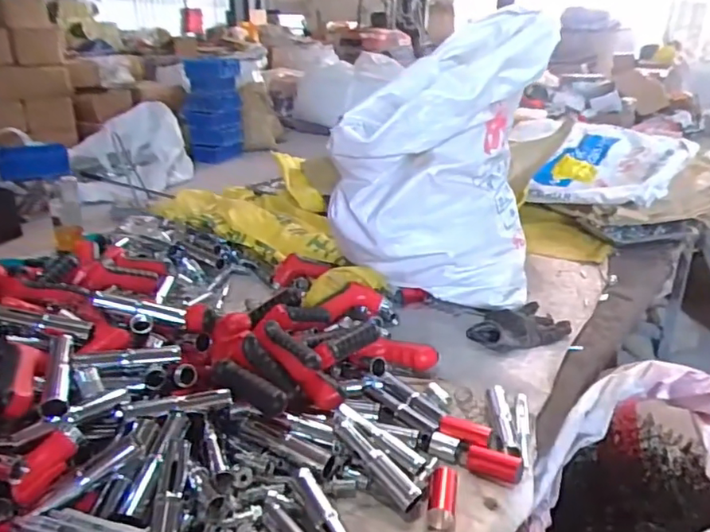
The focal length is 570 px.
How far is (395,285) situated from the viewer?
1110mm

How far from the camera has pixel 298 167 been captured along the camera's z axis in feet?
5.610

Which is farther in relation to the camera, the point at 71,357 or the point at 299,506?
the point at 71,357

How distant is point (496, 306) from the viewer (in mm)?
1066

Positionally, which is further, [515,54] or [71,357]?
[515,54]

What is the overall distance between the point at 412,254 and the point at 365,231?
0.104m

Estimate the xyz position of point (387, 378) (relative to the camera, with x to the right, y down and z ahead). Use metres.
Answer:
(0.048, 0.167, 0.842)

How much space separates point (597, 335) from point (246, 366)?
62.9 centimetres

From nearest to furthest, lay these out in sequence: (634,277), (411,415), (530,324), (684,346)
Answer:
(411,415) → (530,324) → (634,277) → (684,346)

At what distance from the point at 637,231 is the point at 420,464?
3.544 ft

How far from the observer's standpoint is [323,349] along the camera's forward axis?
2.608 ft

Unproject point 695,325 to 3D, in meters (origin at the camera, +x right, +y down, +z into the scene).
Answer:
(1.295, 0.227, 2.165)

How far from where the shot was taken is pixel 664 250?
4.584 feet

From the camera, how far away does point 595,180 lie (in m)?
1.612

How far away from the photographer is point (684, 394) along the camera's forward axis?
2.759ft

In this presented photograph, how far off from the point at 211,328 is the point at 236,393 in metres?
0.123

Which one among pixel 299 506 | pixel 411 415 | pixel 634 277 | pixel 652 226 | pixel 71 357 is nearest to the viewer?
pixel 299 506

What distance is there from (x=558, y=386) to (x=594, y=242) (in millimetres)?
706

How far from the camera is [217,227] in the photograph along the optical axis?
51.38 inches

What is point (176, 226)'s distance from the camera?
1.396 metres

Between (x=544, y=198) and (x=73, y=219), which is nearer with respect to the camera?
(x=73, y=219)

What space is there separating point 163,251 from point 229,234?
0.483 feet

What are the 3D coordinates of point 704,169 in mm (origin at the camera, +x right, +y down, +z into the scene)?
(1053, -290, 1707)
